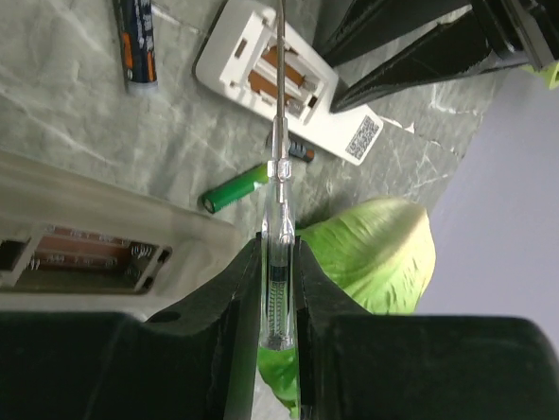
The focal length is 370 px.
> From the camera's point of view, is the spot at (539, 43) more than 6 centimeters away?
Yes
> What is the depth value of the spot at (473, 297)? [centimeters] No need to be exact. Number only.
61
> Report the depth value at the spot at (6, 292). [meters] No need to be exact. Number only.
0.11
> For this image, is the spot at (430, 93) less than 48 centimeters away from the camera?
Yes
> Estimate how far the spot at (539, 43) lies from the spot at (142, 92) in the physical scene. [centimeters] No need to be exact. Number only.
13
